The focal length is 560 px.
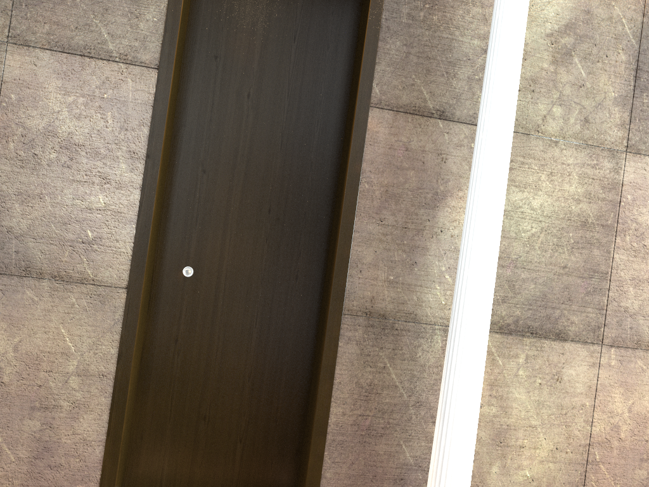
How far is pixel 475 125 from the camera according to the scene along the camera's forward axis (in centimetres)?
278

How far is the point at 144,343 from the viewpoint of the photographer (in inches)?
109

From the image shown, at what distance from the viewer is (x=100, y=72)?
8.24ft

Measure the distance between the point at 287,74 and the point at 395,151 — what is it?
698mm

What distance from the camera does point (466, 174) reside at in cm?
277

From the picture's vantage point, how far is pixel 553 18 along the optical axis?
9.31 feet

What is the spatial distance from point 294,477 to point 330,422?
1.47 ft

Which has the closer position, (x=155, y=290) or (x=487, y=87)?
(x=487, y=87)

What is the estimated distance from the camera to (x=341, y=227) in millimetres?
2676

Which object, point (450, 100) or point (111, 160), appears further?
point (450, 100)

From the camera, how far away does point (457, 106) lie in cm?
276

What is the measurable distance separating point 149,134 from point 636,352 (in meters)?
2.66

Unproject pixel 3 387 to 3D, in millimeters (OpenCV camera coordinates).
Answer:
(-1403, 627, 2457)

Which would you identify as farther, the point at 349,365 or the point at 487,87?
the point at 349,365

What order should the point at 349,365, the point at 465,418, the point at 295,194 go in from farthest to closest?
the point at 295,194
the point at 349,365
the point at 465,418

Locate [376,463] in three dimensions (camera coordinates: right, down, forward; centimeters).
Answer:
(25, 106, 271)

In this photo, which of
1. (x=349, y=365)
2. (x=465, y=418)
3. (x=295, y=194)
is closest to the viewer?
(x=465, y=418)

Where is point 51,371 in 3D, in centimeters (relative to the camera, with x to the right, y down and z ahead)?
(-121, 57, 249)

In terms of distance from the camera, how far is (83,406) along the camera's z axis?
98.7 inches

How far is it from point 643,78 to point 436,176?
48.7 inches

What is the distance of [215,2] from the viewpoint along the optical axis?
2815 mm

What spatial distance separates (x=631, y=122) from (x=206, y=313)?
7.84ft

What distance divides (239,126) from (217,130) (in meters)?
0.12
